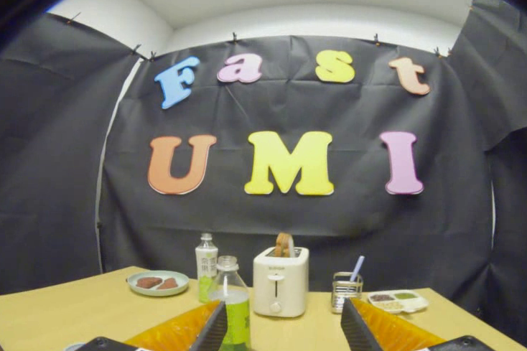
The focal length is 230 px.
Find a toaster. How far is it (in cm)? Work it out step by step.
Position in the image: (281, 281)
Endpoints: (253, 281), (308, 282)
Apparent span = √((308 − 253)² + (282 − 281)²) = 55 px
Actual span ≈ 13.1 cm
Distance from the camera = focal length × actual span / apparent span = 230 × 13.1 / 55 = 54.8 cm
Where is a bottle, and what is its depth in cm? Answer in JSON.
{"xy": [234, 317], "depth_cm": 28.3}
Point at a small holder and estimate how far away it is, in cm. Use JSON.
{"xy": [346, 291], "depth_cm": 55.4}
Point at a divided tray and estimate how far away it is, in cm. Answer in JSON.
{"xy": [397, 301], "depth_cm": 53.1}
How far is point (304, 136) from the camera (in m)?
0.833
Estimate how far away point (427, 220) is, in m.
0.744
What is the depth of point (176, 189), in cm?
83.4
